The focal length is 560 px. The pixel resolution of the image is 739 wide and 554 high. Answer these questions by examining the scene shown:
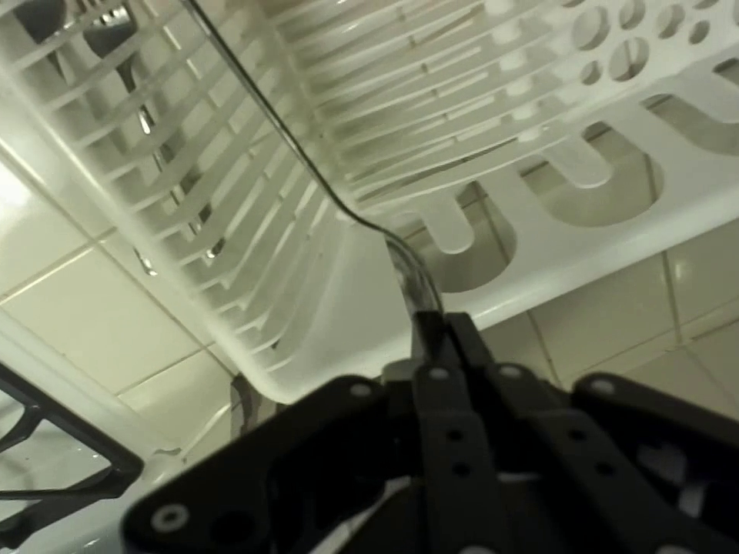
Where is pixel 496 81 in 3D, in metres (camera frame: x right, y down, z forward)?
(0.067, -0.104, 0.305)

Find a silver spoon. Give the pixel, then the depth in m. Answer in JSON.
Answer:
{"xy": [310, 166], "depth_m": 0.311}

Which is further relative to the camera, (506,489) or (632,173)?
(632,173)

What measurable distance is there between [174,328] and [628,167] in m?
0.32

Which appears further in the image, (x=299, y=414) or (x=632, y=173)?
(x=632, y=173)

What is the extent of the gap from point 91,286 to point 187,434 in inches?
6.65

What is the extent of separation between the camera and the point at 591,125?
345 mm

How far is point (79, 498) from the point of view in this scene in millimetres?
474

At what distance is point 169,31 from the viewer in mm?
242

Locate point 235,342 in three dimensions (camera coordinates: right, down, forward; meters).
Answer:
(-0.065, 0.031, 0.268)

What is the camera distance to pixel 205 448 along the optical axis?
0.49 metres

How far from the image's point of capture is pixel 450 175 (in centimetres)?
33.4

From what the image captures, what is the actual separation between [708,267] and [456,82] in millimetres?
304

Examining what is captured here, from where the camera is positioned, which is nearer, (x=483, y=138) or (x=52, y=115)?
(x=52, y=115)

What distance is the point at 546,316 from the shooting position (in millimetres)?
472

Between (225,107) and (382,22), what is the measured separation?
0.10 metres

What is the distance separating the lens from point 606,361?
1.714 feet

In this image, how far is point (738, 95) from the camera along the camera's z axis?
12.36 inches
